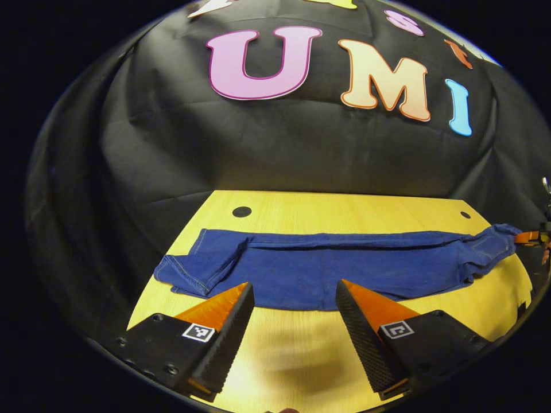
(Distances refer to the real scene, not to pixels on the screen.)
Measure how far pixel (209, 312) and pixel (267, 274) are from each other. About 21 cm, straight-line.
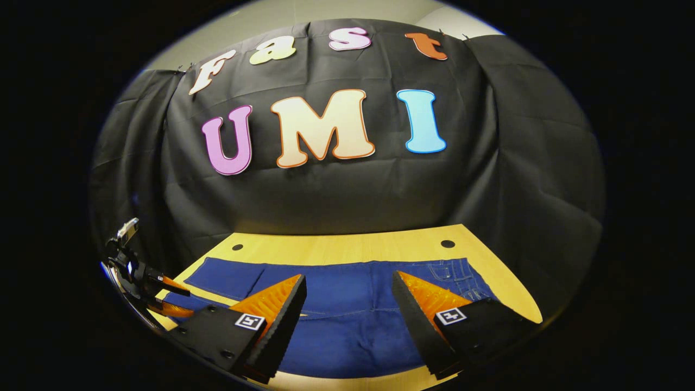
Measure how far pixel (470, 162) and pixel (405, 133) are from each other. About 34 cm, straight-line.
